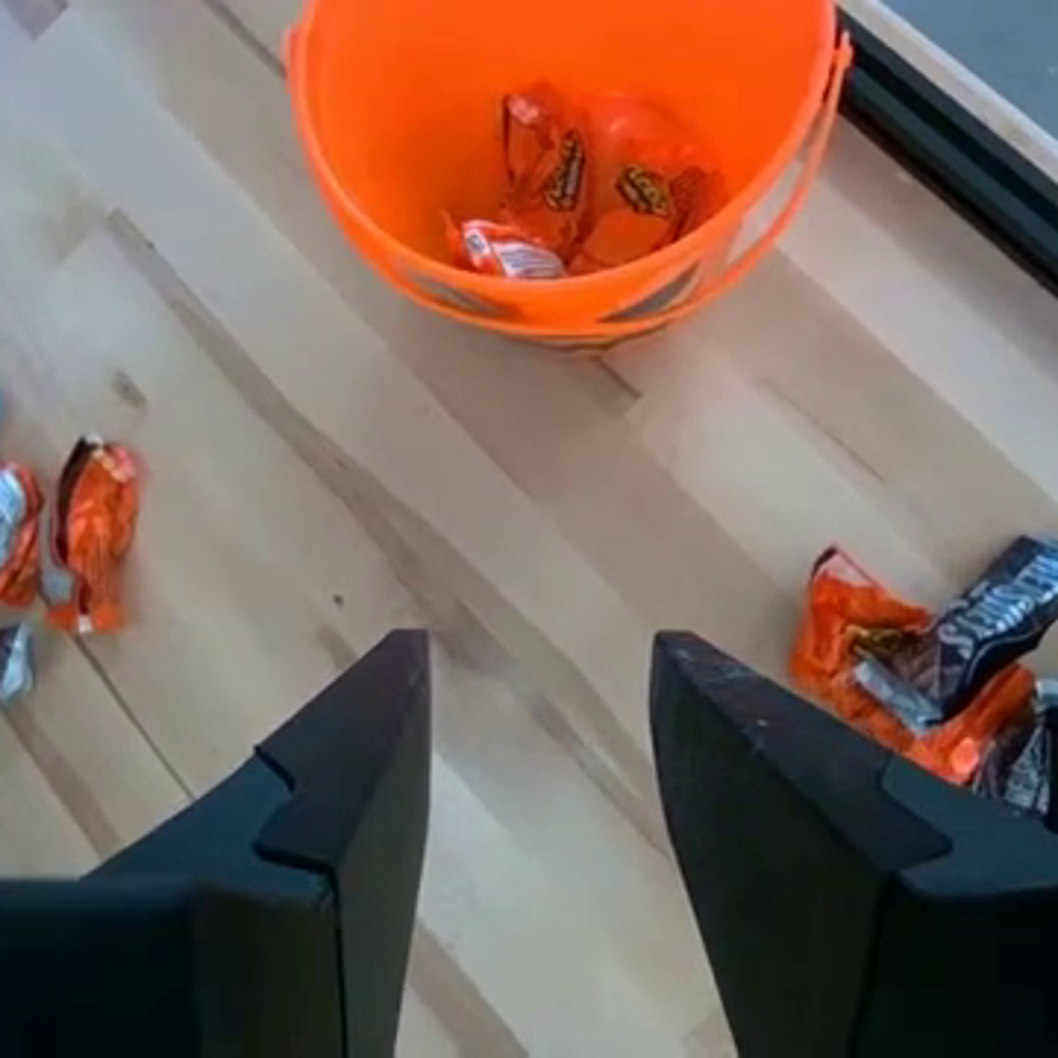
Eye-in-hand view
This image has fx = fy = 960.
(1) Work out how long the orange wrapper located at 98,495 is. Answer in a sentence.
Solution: My estimate is 77 mm.
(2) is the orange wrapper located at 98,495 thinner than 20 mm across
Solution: No
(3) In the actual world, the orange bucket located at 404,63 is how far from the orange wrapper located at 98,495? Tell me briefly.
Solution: approx 199 mm
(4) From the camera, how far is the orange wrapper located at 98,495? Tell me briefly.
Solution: 377 mm.
